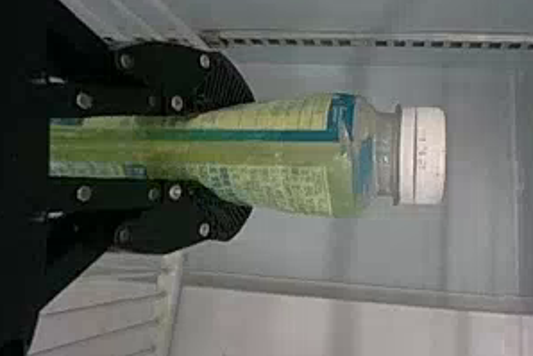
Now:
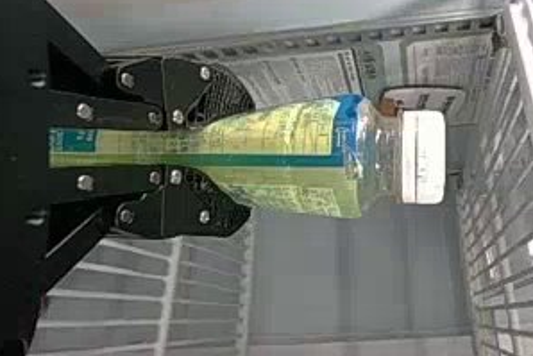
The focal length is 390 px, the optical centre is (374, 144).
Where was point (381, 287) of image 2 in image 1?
[404, 219]
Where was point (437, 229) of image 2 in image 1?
[505, 140]
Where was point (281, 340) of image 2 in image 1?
[235, 283]
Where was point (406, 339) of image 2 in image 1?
[439, 307]
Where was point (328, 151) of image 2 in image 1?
moved
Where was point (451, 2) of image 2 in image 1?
out of view
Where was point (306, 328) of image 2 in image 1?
[277, 268]
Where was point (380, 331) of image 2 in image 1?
[394, 288]
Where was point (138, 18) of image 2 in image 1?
out of view
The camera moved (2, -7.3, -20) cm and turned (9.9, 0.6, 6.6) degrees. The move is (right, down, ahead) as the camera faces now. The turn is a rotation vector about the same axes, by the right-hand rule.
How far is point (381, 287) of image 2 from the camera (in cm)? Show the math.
Same point in image 1: (404, 219)
Lens distortion: small
Without the rotation = (404, 219) rotated by (-9.9, -0.6, -6.6) degrees = (414, 288)
Parallax in x = 414 - 381 = 33 px
Pixels from centre = 414 - 374 = 40 px
Depth = (focal length * move right - pixels from centre * move ahead) / parallax = (390 * 2 - 40 * (-20)) / 33 = (780 - (-800)) / 33 = 1580 / 33 = 47.9 cm
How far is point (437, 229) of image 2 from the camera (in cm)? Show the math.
Same point in image 1: (505, 140)
Lens distortion: small
Without the rotation = (505, 140) rotated by (-9.9, -0.6, -6.6) degrees = (504, 193)
Parallax in x = 504 - 437 = 67 px
Pixels from centre = 504 - 374 = 130 px
Depth = (focal length * move right - pixels from centre * move ahead) / parallax = (390 * 2 - 130 * (-20)) / 67 = (780 - (-2600)) / 67 = 3380 / 67 = 50.4 cm
